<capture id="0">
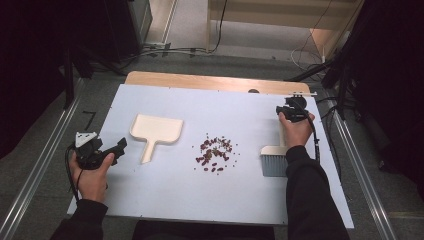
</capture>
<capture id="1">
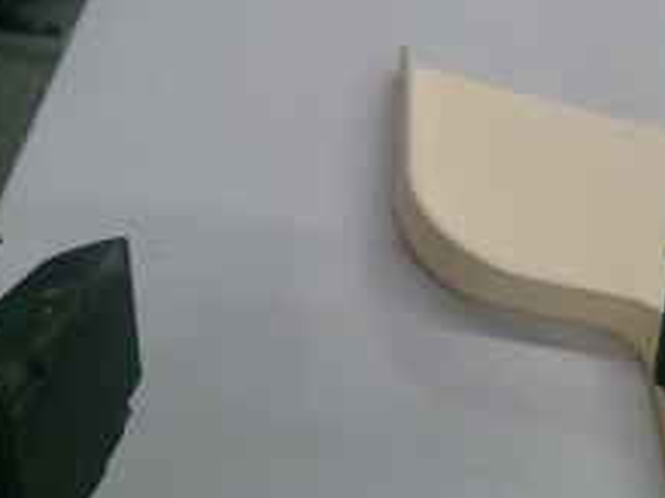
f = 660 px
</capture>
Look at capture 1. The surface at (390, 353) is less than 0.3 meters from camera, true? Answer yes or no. Yes.
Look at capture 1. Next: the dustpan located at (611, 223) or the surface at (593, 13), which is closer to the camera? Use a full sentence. Between the dustpan located at (611, 223) and the surface at (593, 13), the lens is nearest to the dustpan located at (611, 223).
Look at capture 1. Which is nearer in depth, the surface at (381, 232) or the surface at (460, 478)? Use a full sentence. From the camera's viewpoint, the closer of the surface at (381, 232) and the surface at (460, 478) is the surface at (460, 478).
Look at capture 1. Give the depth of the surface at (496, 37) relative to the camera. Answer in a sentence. The camera's distance to the surface at (496, 37) comes out to 0.274 meters.
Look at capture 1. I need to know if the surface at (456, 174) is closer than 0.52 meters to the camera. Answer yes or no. Yes.
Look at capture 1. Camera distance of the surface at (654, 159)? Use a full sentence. The photo places the surface at (654, 159) at a depth of 0.243 meters.
